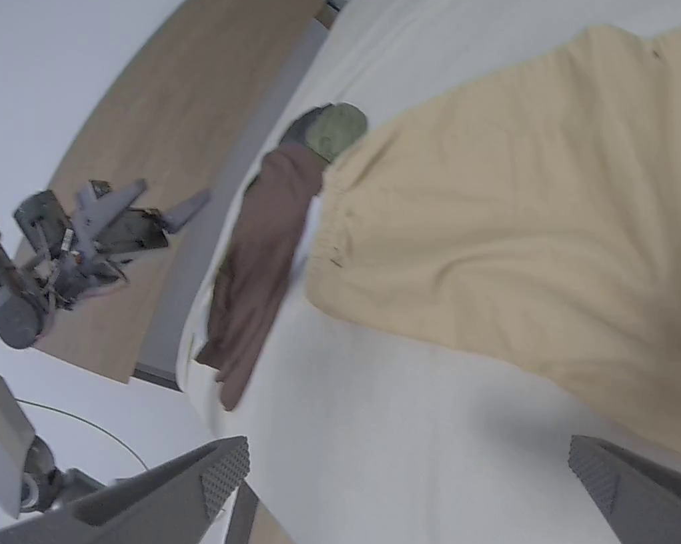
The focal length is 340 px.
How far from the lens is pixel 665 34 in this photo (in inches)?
5.50

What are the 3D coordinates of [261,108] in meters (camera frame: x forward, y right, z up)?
(1.061, -0.269, 0.521)

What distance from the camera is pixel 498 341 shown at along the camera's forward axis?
17.3 centimetres

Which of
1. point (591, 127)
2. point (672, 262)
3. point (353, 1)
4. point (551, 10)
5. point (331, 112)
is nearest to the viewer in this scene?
point (672, 262)

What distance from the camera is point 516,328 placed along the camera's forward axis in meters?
0.160

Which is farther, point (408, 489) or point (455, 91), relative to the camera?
point (455, 91)

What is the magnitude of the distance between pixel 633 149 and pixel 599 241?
0.183ft

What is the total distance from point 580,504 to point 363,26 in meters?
1.028

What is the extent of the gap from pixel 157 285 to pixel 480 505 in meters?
0.917

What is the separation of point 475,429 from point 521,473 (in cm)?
3.9

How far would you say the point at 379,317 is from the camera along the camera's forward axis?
0.253 m

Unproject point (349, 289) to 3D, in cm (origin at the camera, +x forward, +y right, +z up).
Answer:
(27.3, 0.7, -1.3)

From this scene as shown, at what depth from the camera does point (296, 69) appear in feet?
3.672

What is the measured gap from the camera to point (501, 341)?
0.562 ft

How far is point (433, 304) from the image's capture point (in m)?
0.213

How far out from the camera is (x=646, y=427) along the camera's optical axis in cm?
10.5

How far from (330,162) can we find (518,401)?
1.405 feet

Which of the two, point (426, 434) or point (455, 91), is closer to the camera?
point (426, 434)

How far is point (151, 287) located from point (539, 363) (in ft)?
3.074

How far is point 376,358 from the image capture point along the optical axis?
0.933 feet

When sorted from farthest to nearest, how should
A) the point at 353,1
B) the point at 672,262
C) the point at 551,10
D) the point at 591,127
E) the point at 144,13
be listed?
the point at 353,1 > the point at 144,13 > the point at 551,10 > the point at 591,127 > the point at 672,262

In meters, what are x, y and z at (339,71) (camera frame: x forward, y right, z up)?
(0.747, -0.015, 0.468)

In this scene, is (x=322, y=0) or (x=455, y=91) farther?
(x=322, y=0)
